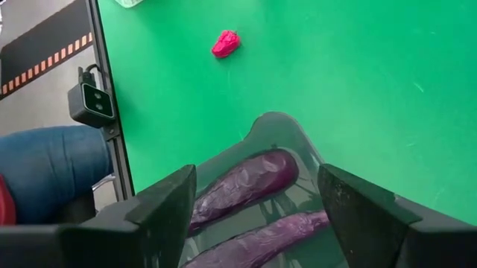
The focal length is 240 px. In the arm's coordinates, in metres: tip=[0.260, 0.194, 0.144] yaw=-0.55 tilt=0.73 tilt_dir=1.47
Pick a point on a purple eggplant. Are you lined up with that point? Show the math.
Purple eggplant: at (264, 174)
Spot straight below the gripper: (306, 191)
Offset right in the picture ≈ -0.036 m
Offset up in the picture ≈ 0.015 m
Picture right, in the arm's axes = (cos(yaw), sin(yaw)) = (cos(-0.55), sin(-0.55)) = (0.853, -0.523)
Picture up, in the arm's axes = (-sin(yaw), cos(yaw)) = (0.523, 0.853)
Move = offset right × picture right + offset up × picture up = -0.036 × (0.853, -0.523) + 0.015 × (0.523, 0.853) = (-0.023, 0.032) m
Target = tip + move = (0.260, 0.194) + (-0.023, 0.032) = (0.237, 0.226) m
Distance to move = √((-0.023)² + 0.032²) = 0.039 m
Lined up (within 0.02 m)? 0.039 ≥ 0.02, so no
